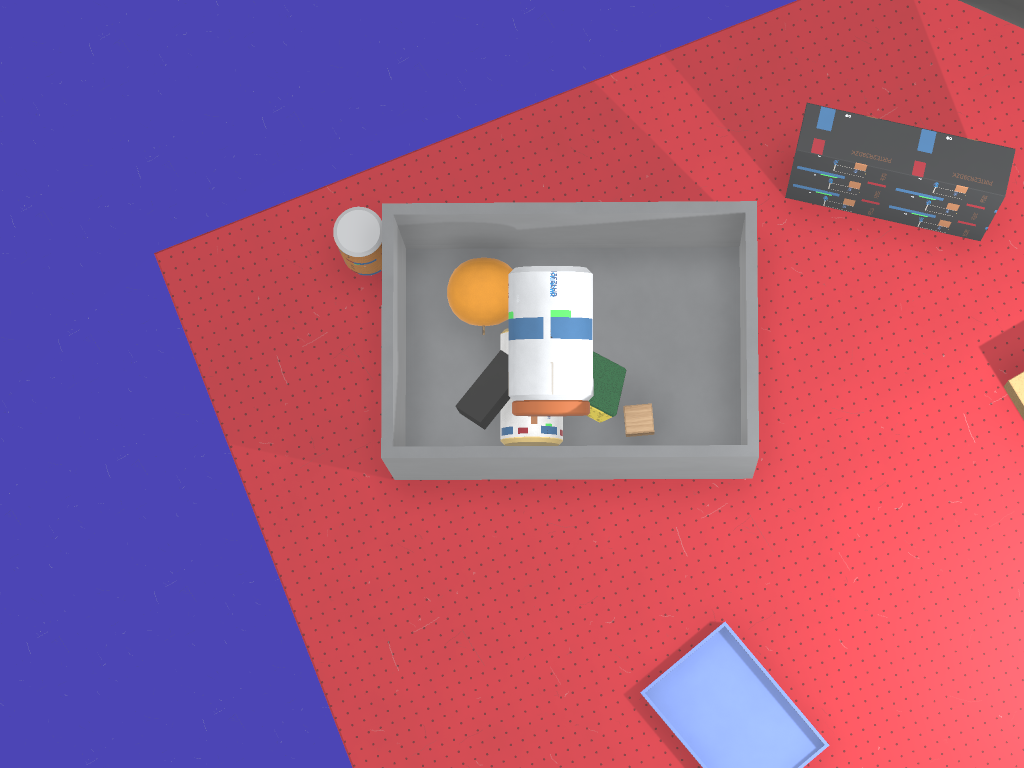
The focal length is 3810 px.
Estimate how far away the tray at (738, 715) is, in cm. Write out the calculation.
Actual size ~ 11.6 cm
Edges: (692, 754), (776, 684)
Size in the image = sqrt((776 - 692)**2 + (754 - 684)**2) = 109 px
Distance = focal length * actual size / size in the image = 3810 * 11.6 / 109 = 405.5 cm
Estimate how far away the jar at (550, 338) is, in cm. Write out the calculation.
Actual size ~ 15.1 cm
Edges: (550, 266), (550, 415)
Size in the image = 415 - 266 = 149 px
Distance = focal length * actual size / size in the image = 3810 * 15.1 / 149 = 386.1 cm
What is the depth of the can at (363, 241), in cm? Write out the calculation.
Actual size ~ 4.8 cm
Edges: (335, 241), (381, 241)
Size in the image = 381 - 335 = 46 px
Distance = focal length * actual size / size in the image = 3810 * 4.8 / 46 = 397.6 cm
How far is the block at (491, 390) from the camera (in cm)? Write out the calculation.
Actual size ~ 6.7 cm
Edges: (469, 419), (508, 370)
Size in the image = sqrt((508 - 469)**2 + (419 - 370)**2) = 63 px
Distance = focal length * actual size / size in the image = 3810 * 6.7 / 63 = 405.2 cm
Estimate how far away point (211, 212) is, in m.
5.018
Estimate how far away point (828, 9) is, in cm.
410.0
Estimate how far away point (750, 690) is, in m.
4.007
